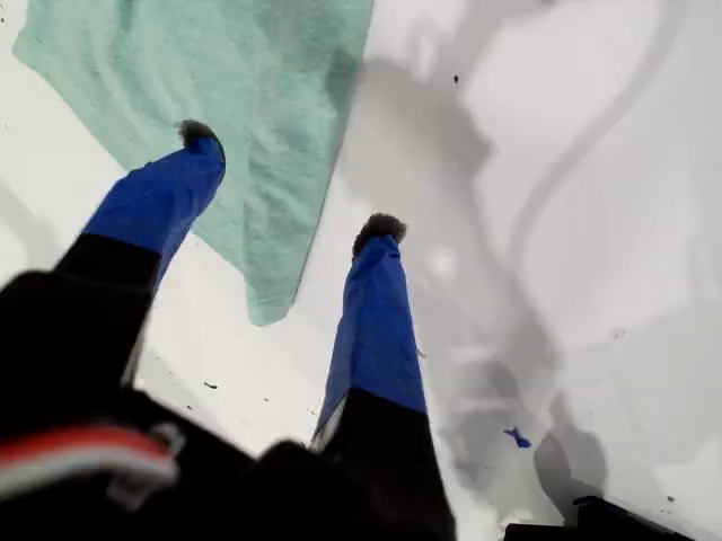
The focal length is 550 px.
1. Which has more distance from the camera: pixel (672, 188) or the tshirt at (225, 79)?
The tshirt at (225, 79).
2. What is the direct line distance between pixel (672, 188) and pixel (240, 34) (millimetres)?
205 mm.
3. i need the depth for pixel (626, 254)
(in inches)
9.5 in.
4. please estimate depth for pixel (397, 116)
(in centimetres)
25.4 cm.
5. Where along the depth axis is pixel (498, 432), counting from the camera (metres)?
0.304 m.
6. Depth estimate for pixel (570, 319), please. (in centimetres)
26.2 cm.
